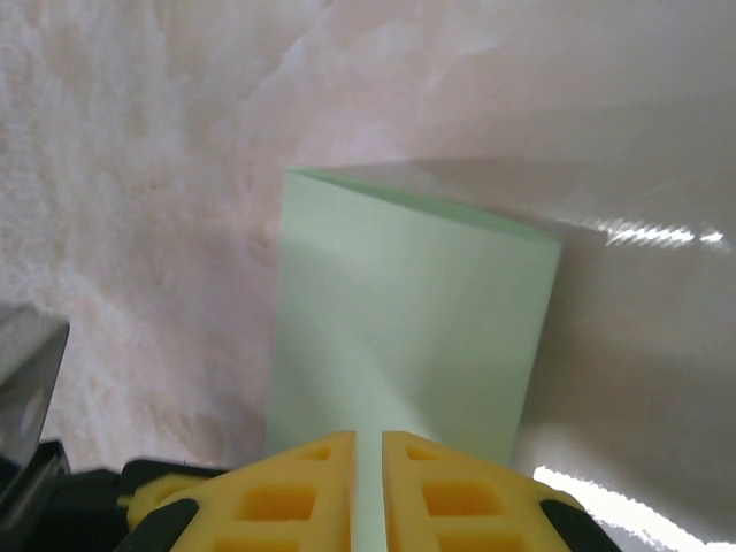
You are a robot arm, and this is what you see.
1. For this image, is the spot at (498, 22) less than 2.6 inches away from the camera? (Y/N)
N
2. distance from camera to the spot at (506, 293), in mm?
~94 millimeters
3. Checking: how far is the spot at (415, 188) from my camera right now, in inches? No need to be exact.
~4 inches
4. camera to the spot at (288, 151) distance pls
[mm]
~138 millimeters
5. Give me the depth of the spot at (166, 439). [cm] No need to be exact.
~23 centimeters
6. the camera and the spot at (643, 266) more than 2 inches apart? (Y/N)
Y
